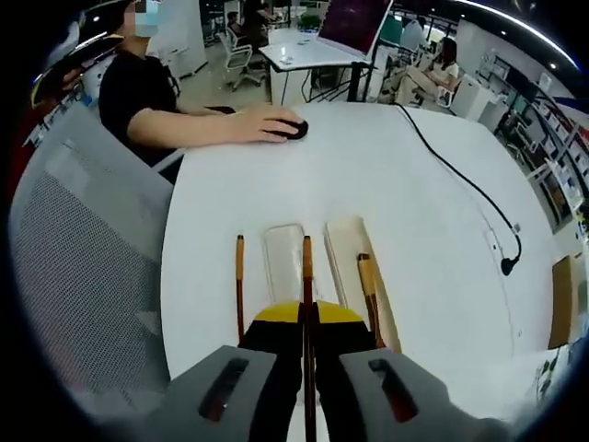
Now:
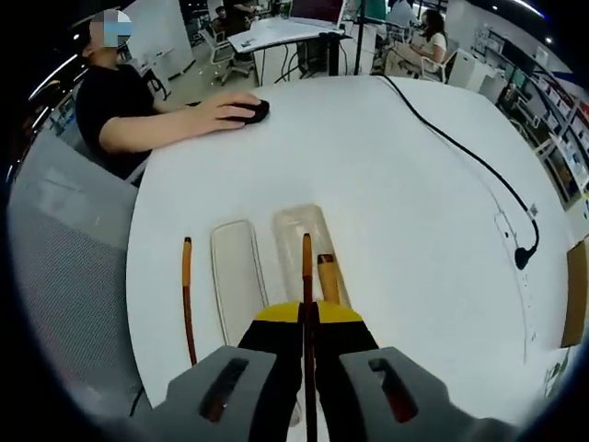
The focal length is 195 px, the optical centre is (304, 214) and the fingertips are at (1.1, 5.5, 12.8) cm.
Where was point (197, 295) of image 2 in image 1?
[250, 289]
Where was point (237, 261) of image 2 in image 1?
[291, 259]
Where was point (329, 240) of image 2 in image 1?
[369, 249]
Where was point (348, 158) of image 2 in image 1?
[377, 181]
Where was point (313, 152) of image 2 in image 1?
[350, 173]
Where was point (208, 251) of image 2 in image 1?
[261, 250]
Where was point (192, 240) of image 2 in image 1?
[244, 238]
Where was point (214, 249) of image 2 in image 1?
[267, 248]
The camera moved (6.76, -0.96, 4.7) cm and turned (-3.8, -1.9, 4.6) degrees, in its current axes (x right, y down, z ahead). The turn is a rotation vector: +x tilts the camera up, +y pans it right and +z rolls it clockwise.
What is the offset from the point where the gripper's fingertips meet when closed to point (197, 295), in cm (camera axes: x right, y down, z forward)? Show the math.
Same point in image 1: (250, 289)
Lens distortion: too large to triangulate
Depth by eye: about 17.9 cm
Right of the camera: about -11.8 cm
Down from the camera: about 9.0 cm
Offset = (right, down, depth) - fingertips = (-11.8, 9.0, 17.9) - (1.1, 5.5, 12.8) = (-12.9, 3.5, 5.1) cm
If I closed now, would that point be between the fingertips? no
